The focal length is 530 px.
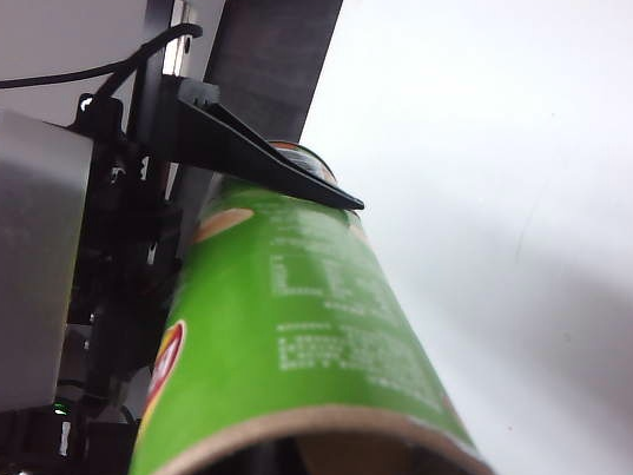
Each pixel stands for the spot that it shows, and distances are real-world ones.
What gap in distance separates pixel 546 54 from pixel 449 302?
0.544ft

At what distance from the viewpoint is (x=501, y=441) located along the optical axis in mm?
303

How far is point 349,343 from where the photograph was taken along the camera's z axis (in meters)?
0.109

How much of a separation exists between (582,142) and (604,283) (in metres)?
0.079

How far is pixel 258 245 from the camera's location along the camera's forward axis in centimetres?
15.5

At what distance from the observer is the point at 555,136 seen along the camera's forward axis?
31.0cm

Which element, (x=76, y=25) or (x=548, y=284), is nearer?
(x=548, y=284)

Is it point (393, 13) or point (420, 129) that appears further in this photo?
point (393, 13)

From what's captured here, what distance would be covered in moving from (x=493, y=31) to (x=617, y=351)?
228mm

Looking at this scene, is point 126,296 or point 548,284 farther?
point 548,284

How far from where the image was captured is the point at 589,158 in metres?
0.289

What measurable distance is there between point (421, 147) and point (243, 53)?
2418 mm

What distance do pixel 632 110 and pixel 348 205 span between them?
0.166m

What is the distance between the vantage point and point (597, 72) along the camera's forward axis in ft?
0.967

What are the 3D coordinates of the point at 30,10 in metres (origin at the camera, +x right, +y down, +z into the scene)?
(-1.281, -1.018, 2.376)

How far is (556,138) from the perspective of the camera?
0.309 metres

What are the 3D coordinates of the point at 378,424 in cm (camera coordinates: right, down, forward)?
(1.0, 3.1, 9.0)

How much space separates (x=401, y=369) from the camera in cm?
10.7

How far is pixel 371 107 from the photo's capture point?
48.8 cm

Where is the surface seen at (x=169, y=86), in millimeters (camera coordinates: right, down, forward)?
(-53, -54, 192)

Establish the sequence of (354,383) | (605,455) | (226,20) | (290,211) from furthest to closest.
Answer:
(226,20)
(605,455)
(290,211)
(354,383)

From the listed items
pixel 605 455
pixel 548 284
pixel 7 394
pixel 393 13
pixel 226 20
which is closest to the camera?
pixel 7 394

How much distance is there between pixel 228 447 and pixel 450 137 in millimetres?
337
